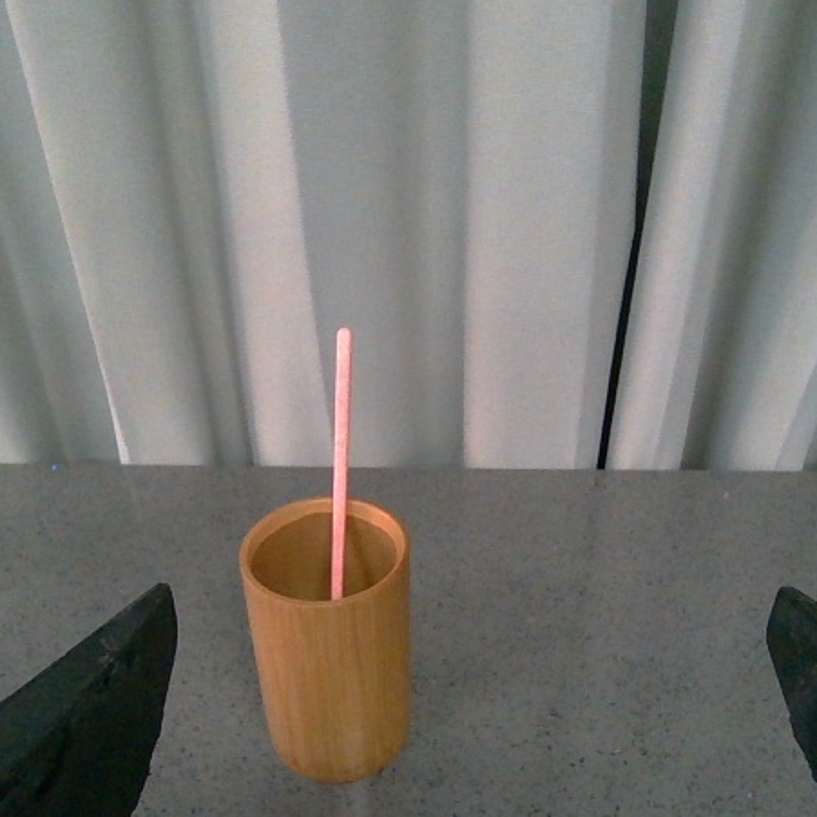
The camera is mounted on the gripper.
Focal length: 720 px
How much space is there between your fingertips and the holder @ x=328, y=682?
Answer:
25.6 cm
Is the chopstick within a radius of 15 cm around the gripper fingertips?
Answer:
no
